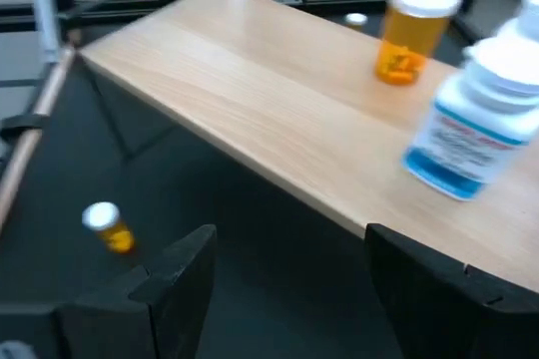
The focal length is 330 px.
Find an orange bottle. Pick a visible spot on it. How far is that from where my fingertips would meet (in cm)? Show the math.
Where the fingertips would meet: at (290, 236), depth ~ 10.9 cm
Orange bottle: at (110, 228), depth ~ 29.8 cm
Forward = object depth - fingertip depth = 29.8 - 10.9 = 18.9 cm
Right of the fingertips ~ -14.8 cm
Down from the fingertips ~ 2.5 cm
Total distance = sqrt(forward**2 + right**2 + down**2) = sqrt(18.9**2 + (-14.8)**2 + 2.5**2) = 24.1 cm
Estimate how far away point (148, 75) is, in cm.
27.9
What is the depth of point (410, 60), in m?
0.252
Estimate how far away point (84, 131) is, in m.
0.445
